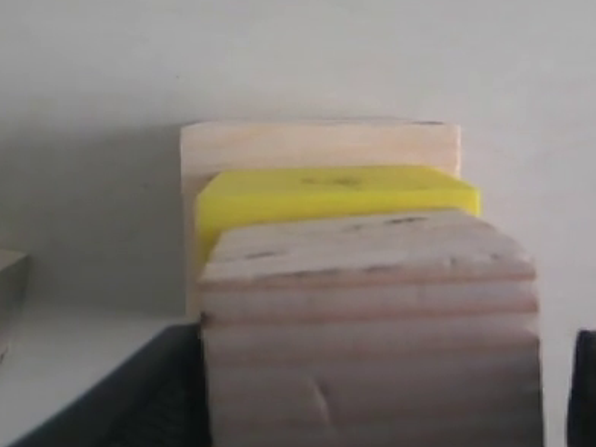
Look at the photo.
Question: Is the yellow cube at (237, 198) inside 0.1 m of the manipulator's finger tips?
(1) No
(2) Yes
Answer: 2

